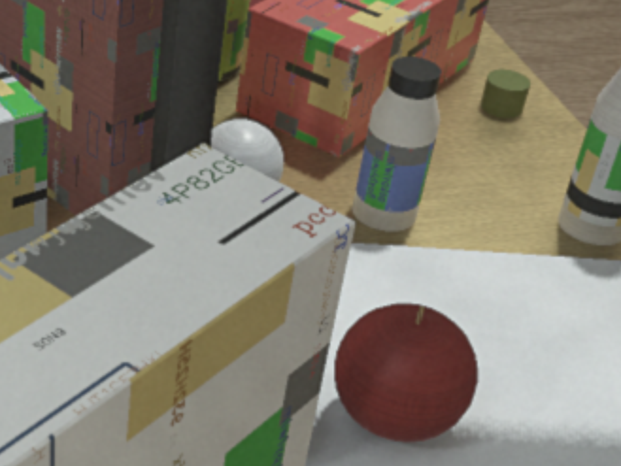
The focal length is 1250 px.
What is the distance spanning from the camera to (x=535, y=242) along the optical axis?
83.2 centimetres

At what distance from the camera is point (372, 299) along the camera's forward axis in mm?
746

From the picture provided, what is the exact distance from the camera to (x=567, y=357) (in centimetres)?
72.8

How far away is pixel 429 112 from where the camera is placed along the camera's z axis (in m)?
0.78

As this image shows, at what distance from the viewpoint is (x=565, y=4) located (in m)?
2.88

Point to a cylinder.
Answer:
(504,93)

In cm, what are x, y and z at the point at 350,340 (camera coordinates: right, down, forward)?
(1.9, 5.4, 63.3)

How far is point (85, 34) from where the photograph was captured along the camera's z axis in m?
0.71

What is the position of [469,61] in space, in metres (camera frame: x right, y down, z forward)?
(0.123, -0.136, 1.020)

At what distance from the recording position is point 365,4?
895 mm

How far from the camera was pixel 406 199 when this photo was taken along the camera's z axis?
80.7cm
